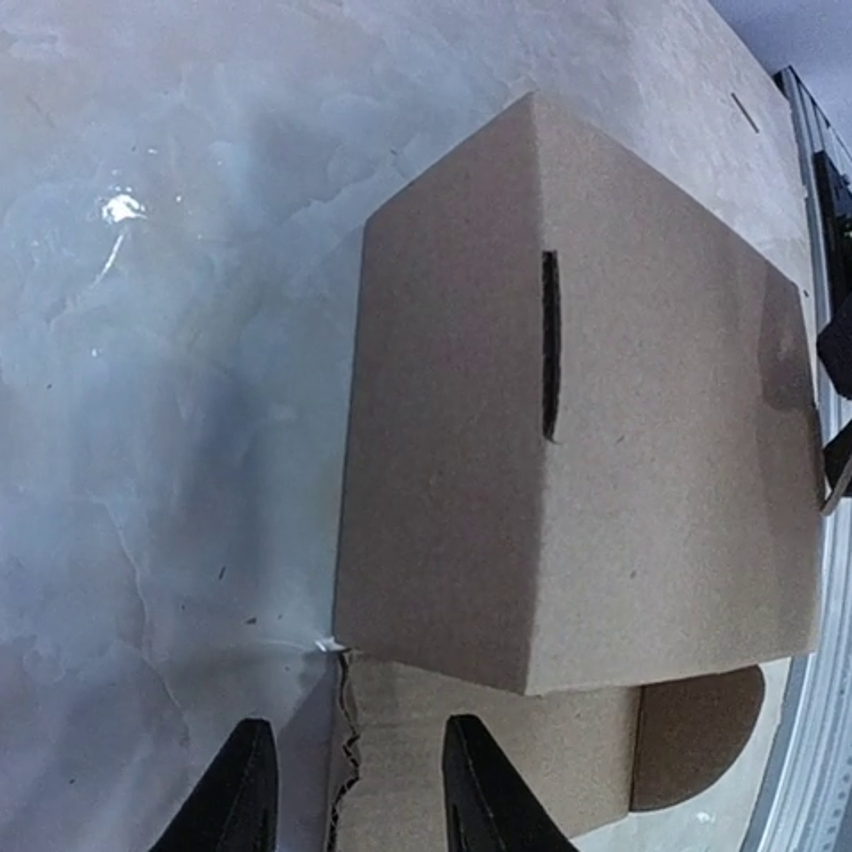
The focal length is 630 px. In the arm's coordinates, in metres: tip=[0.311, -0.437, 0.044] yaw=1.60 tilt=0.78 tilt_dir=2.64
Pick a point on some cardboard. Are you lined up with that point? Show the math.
Cardboard: at (584, 459)
Where the gripper would land if lowered vertically: (285, 702)
Error right in the image ≈ 0.024 m
Error up in the image ≈ 0.043 m
Image right, in the arm's axes = (cos(yaw), sin(yaw)) = (cos(1.60), sin(1.60)) = (-0.029, 1.000)
Image up, in the arm's axes = (-sin(yaw), cos(yaw)) = (-1.000, -0.029)
Move = error right × image right + error up × image up = 0.024 × (-0.029, 1.000) + 0.043 × (-1.000, -0.029) = (-0.044, 0.023) m
Goal = tip + move = (0.311, -0.437) + (-0.044, 0.023) = (0.267, -0.414) m
Distance to move = √((-0.044)² + 0.023²) = 0.050 m
Lined up (within 0.02 m)? 0.050 ≥ 0.02, so no
